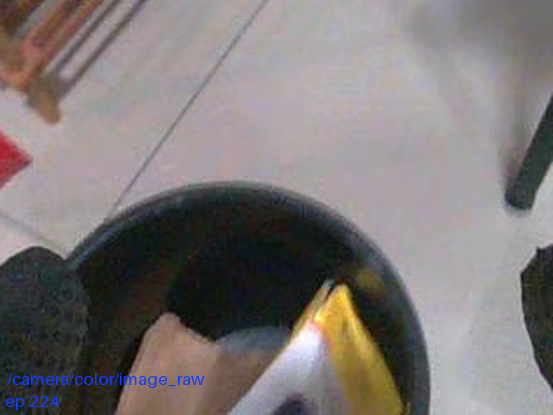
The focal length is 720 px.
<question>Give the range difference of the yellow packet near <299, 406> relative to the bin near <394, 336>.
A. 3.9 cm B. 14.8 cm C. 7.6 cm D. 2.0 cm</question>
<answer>C</answer>
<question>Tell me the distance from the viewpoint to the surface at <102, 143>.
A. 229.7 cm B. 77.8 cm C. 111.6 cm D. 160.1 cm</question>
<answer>B</answer>
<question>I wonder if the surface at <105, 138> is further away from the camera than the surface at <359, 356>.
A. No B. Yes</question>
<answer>B</answer>
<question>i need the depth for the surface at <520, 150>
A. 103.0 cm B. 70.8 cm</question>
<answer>B</answer>
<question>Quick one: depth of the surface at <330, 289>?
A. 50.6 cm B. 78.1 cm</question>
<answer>A</answer>
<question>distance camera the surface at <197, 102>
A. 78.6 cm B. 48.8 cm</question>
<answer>A</answer>
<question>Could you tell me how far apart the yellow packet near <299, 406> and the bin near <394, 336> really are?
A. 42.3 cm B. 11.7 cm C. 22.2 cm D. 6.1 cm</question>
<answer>B</answer>
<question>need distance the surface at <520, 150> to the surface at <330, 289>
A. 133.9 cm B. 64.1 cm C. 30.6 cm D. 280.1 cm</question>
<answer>C</answer>
